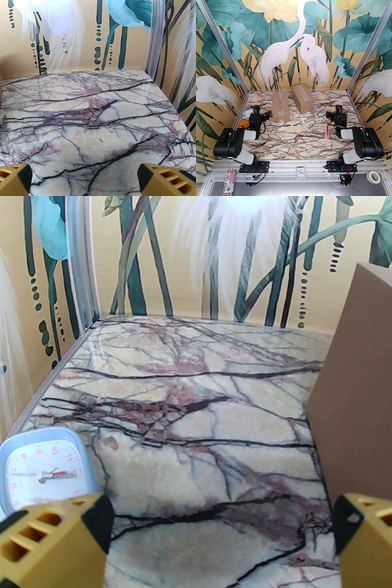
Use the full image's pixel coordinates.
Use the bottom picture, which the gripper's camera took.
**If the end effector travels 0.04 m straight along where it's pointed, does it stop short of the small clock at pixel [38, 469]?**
Yes.

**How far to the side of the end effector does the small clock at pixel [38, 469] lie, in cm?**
14.0 cm left.

